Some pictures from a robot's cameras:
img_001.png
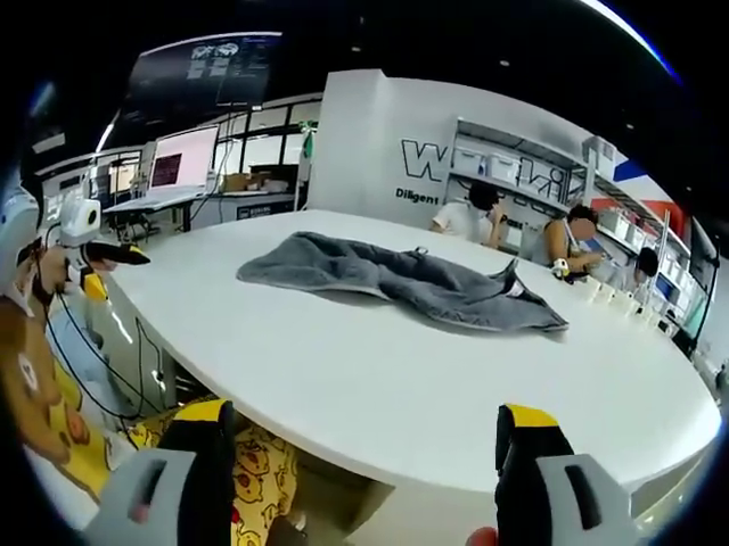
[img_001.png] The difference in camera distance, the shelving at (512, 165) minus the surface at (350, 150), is -69.6 cm.
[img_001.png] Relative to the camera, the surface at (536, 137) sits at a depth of 195.5 cm.
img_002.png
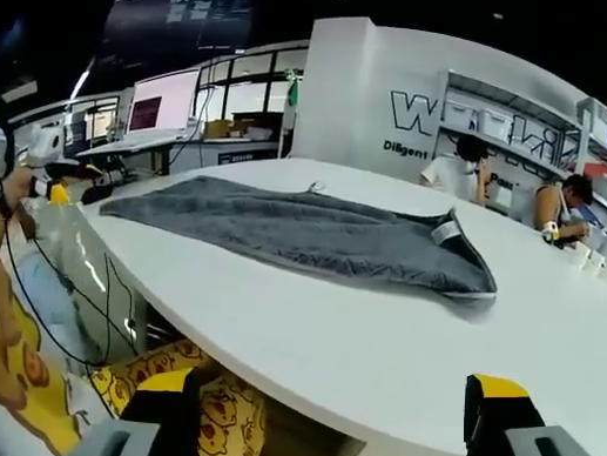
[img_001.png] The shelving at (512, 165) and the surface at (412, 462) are 285.4 cm apart.
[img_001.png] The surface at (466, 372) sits 25.6 cm from the camera.
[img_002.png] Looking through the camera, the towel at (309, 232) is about 37.9 cm away.
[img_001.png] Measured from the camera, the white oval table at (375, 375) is 23.7 cm away.
